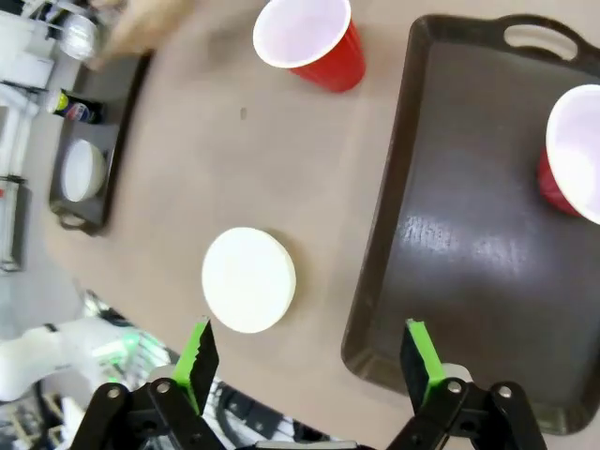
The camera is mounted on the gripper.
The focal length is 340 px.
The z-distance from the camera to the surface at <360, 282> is 31.5 cm.
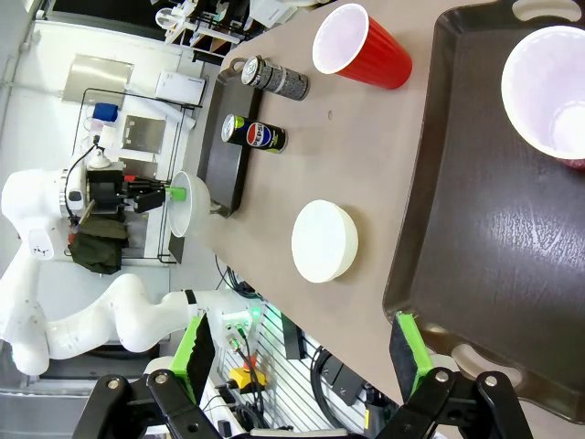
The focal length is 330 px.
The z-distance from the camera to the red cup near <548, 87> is 20.2 cm.
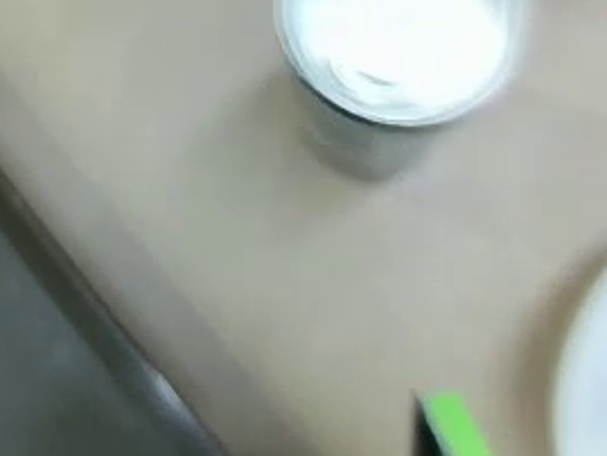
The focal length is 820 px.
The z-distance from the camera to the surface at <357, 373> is 27.2 cm.
